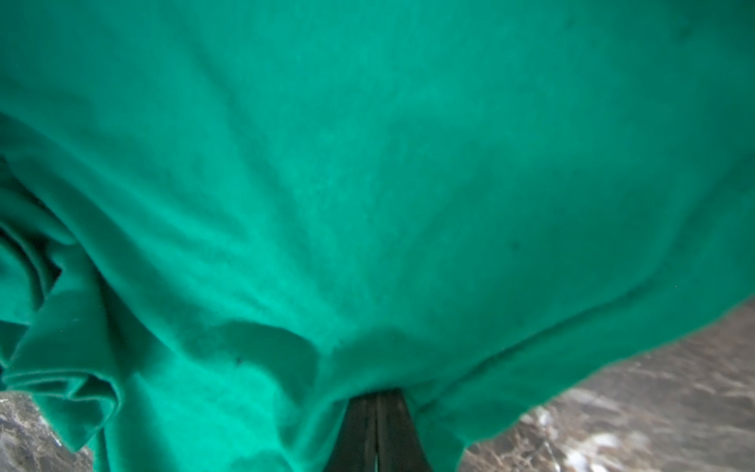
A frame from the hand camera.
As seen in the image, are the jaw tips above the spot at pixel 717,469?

yes

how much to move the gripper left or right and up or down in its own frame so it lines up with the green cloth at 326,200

0.6 in to the left and 2.4 in up

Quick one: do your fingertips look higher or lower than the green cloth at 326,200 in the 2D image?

lower

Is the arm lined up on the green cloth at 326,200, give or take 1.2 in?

no

